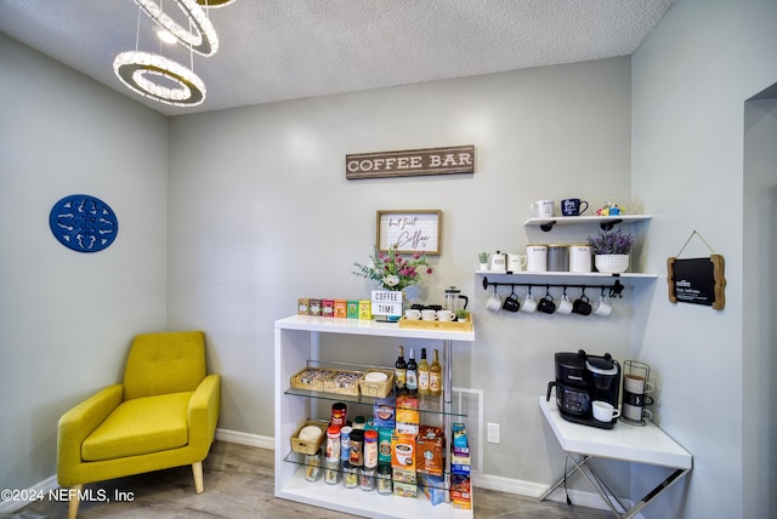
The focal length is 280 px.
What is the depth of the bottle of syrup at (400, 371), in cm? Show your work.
Endpoints: (400, 345), (400, 391)
Actual size ≈ 29.4 cm
Size in the image = 391 - 345 = 46 px
Depth = focal length · actual size / size in the image = 280 · 29.4 / 46 = 179.0 cm
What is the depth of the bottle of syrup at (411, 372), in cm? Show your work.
Endpoints: (411, 348), (411, 392)
Actual size ≈ 27.7 cm
Size in the image = 392 - 348 = 44 px
Depth = focal length · actual size / size in the image = 280 · 27.7 / 44 = 176.3 cm
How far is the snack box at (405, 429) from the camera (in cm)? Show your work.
Endpoints: (395, 427), (418, 431)
Actual size ≈ 14.4 cm
Size in the image = √((418 - 395)² + (431 - 427)²) = 23 px
Depth = focal length · actual size / size in the image = 280 · 14.4 / 23 = 175.3 cm
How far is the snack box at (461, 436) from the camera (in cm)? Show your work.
Endpoints: (459, 422), (460, 447)
Actual size ≈ 15.1 cm
Size in the image = √((460 - 459)² + (447 - 422)²) = 25 px
Depth = focal length · actual size / size in the image = 280 · 15.1 / 25 = 169.1 cm
